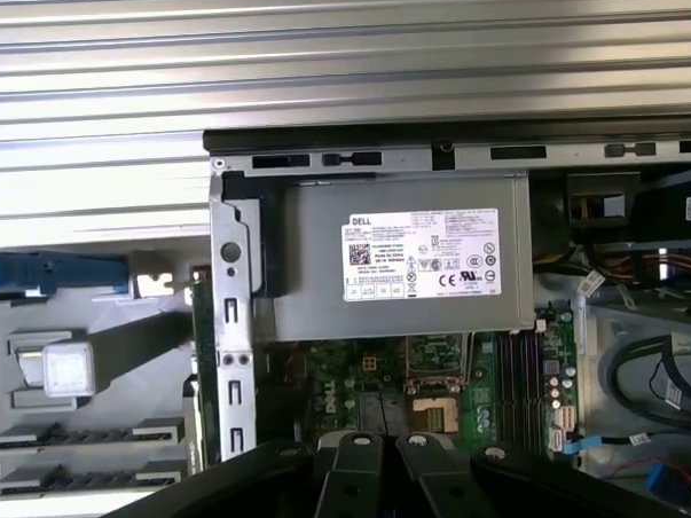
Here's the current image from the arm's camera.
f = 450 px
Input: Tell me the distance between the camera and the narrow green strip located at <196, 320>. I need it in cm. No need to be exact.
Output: 30 centimeters
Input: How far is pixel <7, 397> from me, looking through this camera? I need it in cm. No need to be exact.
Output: 37 centimeters
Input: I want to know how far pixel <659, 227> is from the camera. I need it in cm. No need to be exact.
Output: 26 centimeters
